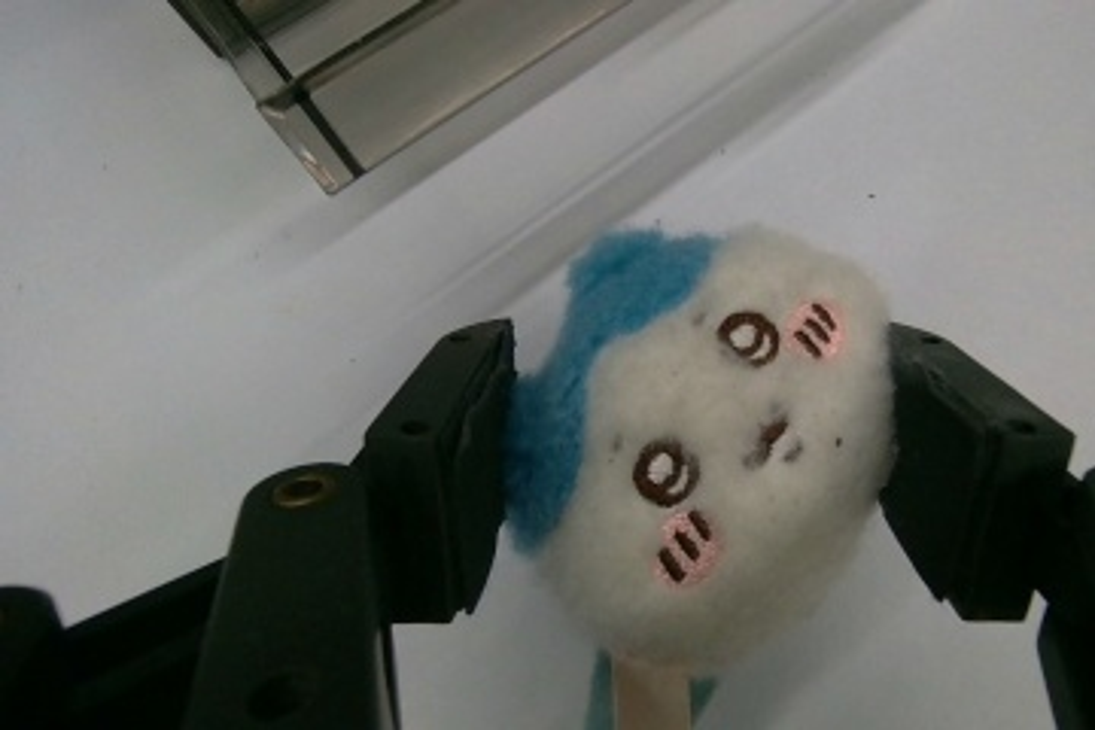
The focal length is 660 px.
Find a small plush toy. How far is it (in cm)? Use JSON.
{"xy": [701, 448], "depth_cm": 7.4}
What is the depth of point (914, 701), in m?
0.138
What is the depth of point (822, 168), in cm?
16.7
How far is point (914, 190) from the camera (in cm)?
16.7
